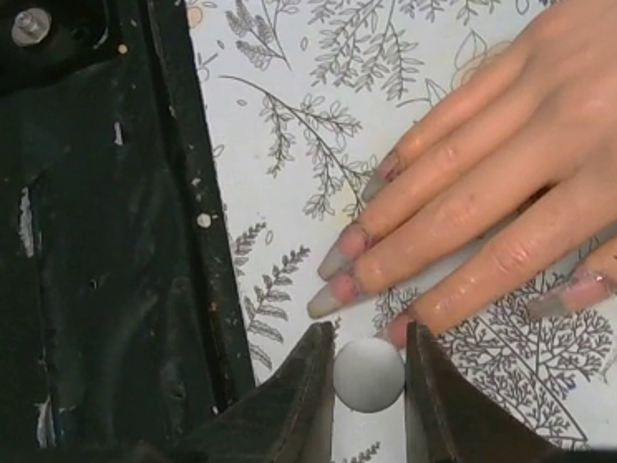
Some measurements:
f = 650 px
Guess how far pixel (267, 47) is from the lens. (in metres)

Approx. 0.27 metres.

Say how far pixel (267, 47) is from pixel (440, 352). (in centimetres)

Approx. 18 centimetres.

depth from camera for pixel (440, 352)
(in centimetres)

Approx. 12 centimetres.

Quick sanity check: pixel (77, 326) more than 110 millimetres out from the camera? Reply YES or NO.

YES.

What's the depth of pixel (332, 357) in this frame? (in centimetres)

Approx. 12 centimetres.

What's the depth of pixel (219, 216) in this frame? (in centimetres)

Approx. 25 centimetres.

